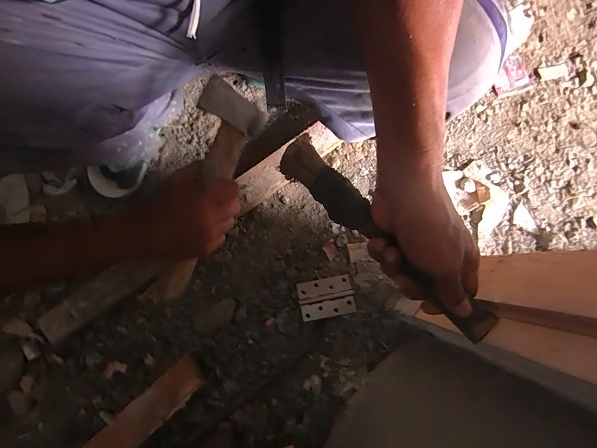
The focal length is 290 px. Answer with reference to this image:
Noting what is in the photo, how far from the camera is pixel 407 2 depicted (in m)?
0.214

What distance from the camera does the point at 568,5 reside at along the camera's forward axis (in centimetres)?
72.8

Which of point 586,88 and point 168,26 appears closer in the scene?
point 168,26

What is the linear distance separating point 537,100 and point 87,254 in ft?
3.297

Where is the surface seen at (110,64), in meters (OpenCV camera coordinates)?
(-0.192, -0.162, 0.294)

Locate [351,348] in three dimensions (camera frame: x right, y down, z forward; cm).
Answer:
(9.7, 22.7, 52.3)

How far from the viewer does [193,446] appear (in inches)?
19.04

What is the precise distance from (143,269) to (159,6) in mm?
440

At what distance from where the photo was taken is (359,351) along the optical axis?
0.519 metres

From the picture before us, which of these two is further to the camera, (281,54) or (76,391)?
(76,391)

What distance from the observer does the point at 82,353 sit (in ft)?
1.703

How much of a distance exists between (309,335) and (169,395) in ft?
0.830

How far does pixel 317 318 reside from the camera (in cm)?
52.8

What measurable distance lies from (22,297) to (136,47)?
542mm

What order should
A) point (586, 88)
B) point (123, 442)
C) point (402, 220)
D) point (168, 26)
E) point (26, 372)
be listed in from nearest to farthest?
point (402, 220) → point (168, 26) → point (123, 442) → point (26, 372) → point (586, 88)

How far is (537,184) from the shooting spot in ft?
2.060

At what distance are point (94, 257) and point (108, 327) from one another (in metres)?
0.133

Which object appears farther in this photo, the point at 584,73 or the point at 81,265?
the point at 584,73

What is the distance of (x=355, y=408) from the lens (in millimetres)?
441

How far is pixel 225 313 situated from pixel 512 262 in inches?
17.89

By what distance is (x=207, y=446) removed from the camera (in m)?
0.490

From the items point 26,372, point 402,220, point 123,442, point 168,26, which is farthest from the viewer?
point 26,372

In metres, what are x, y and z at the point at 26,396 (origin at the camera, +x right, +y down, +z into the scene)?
(-0.475, 0.301, 0.503)
